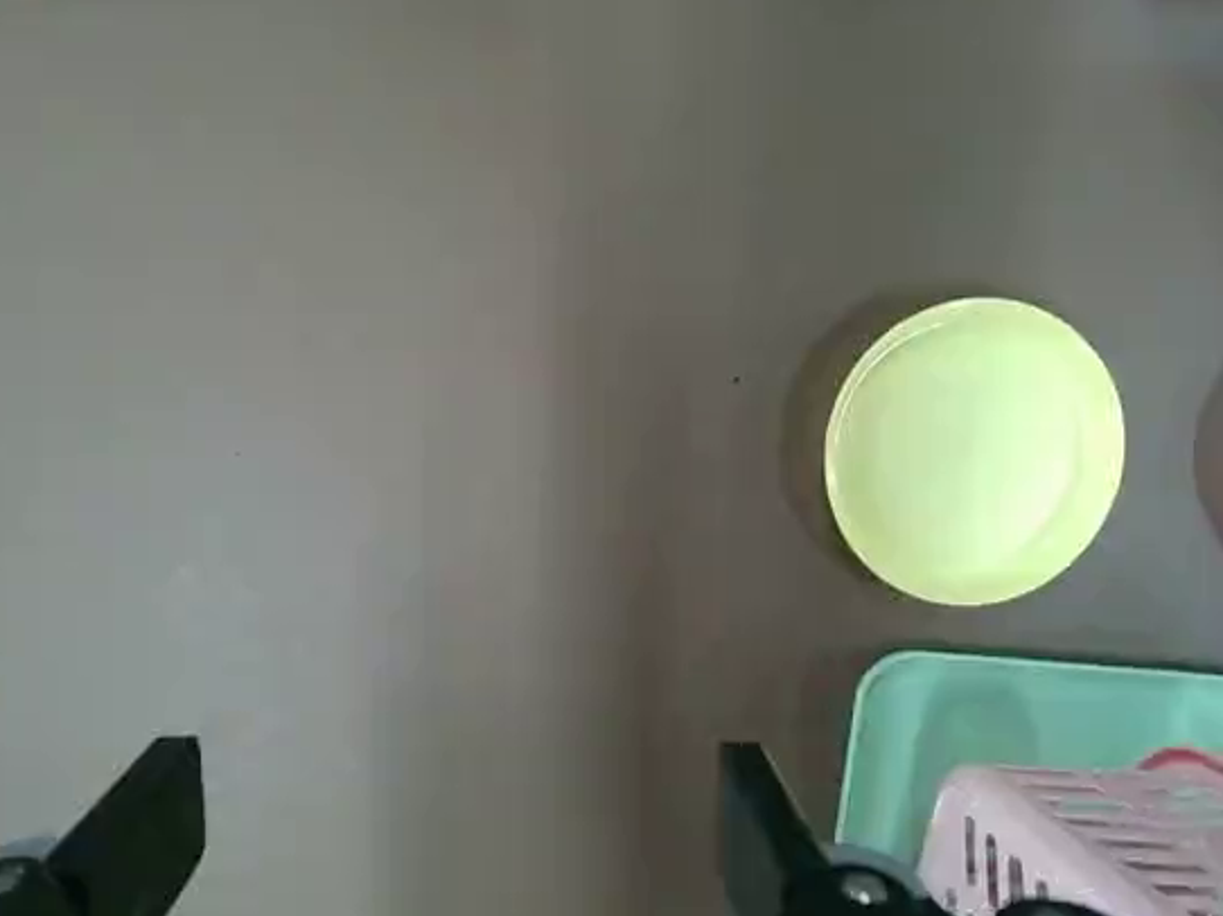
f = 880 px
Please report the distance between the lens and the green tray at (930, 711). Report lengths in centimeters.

55.1 cm

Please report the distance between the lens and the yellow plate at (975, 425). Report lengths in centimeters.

53.2 cm

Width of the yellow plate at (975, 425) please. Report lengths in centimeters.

18.2 cm

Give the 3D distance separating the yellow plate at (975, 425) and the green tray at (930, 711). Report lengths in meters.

0.183 m

